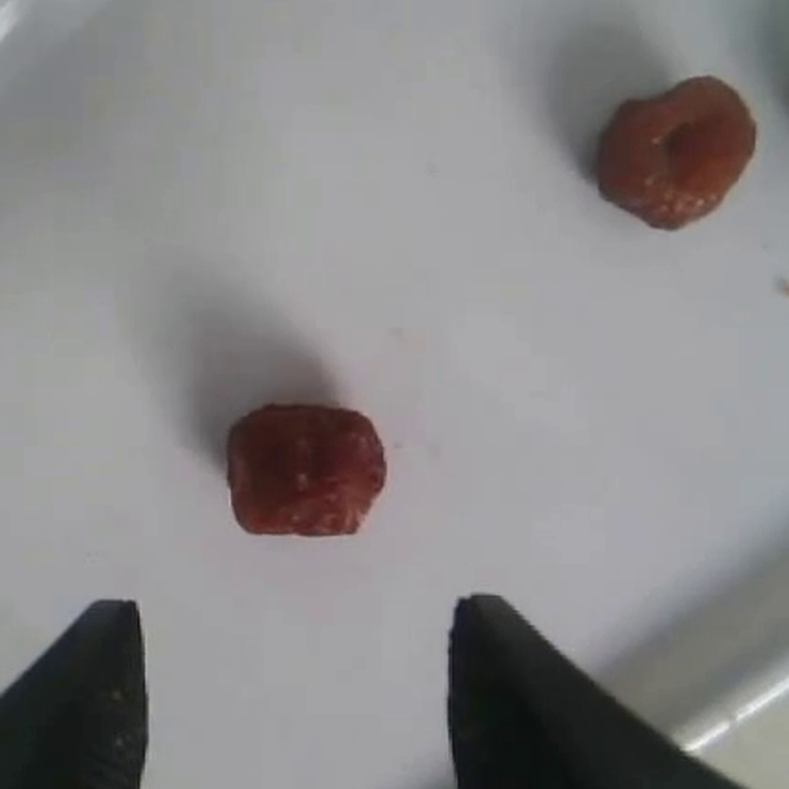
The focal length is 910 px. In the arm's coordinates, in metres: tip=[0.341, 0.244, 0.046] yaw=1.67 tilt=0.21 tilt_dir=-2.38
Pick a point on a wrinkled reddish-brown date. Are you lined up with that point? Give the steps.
Wrinkled reddish-brown date: at (306, 466)
Spot straight below the gripper: (325, 551)
Error right in the image: about -0.003 m
Error up in the image: about 0.016 m
Image right, in the arm's axes = (cos(yaw), sin(yaw)) = (cos(1.67), sin(1.67)) = (-0.099, 0.995)
Image up, in the arm's axes = (-sin(yaw), cos(yaw)) = (-0.995, -0.099)
Move = error right * image right + error up * image up = -0.003 * (-0.099, 0.995) + 0.016 * (-0.995, -0.099) = (-0.016, -0.005) m
New position = tip + move = (0.341, 0.244) + (-0.016, -0.005) = (0.325, 0.239) m
Distance to move = sqrt((-0.016)^2 + (-0.005)^2) = 0.017 m
Lined up (within 0.02 m)? 0.017 < 0.02, so yes
